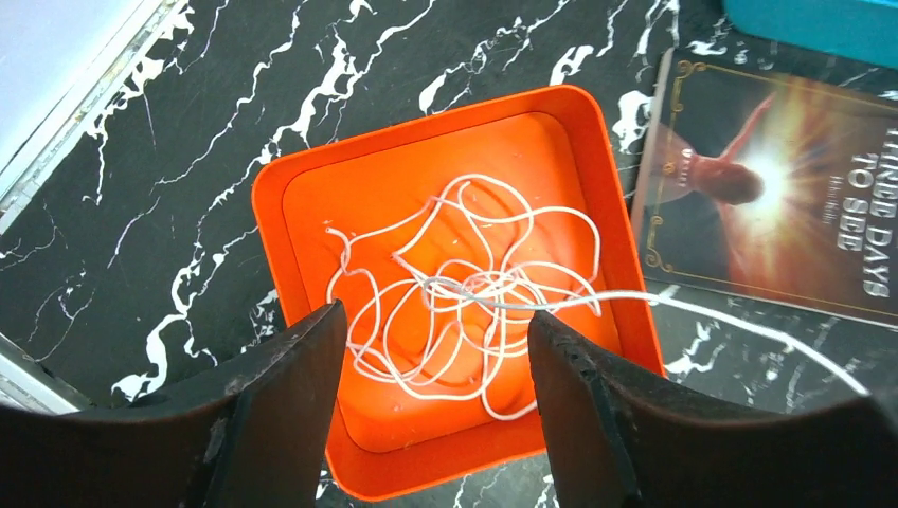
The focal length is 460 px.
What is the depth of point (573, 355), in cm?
9.9
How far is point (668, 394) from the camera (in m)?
0.077
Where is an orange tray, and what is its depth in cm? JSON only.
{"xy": [297, 191], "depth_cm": 28.0}
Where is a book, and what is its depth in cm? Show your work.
Location: (773, 212)
Edges: (759, 297), (802, 78)
Size in pixels = √((802 − 759)² + (297 − 78)²) = 223 px
Actual size ≈ 14.2 cm
Depth = focal length × actual size ÷ size in pixels = 460 × 14.2 ÷ 223 = 29.3 cm
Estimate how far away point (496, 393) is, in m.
0.292
